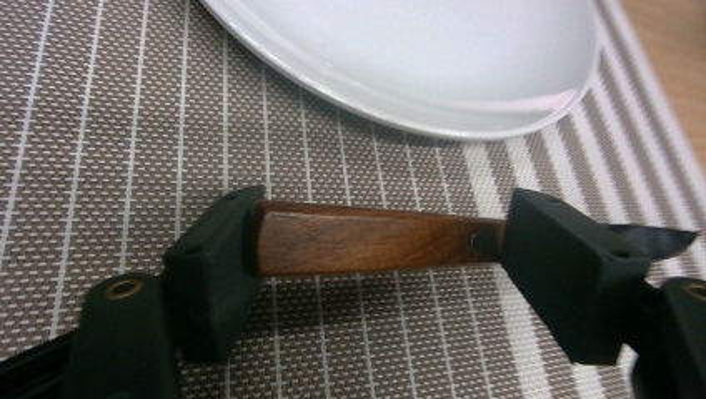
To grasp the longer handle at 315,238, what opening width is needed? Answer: 0.5 in
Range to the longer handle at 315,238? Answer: 3.1 in
